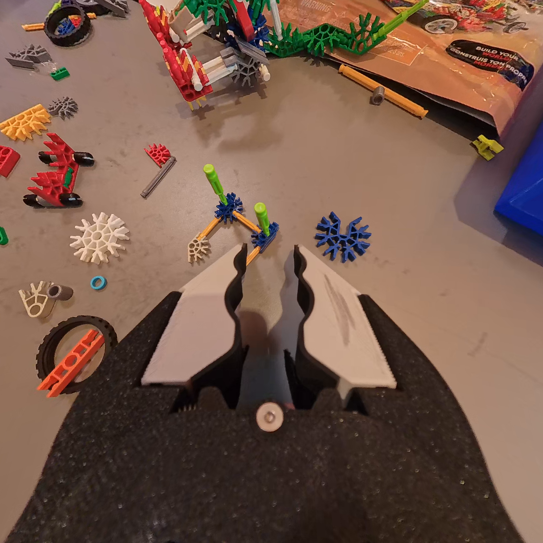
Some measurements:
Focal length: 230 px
**Let me know the depth of the point at (149,162). In mm, please.**
around 185 mm

**Range to the point at (113,306)? In mm, please.**
around 153 mm

**Could you estimate how far the point at (413,87) is from the camera? In mm, please.**
around 182 mm

**Tell me the distance from the viewpoint to the point at (69,137). In mm, please.**
around 192 mm

**Is it more than 89 mm from the camera to the point at (336,199)? Return a boolean.**
true

**Need depth of the point at (104,102) from the camera. In mm, please.**
around 203 mm

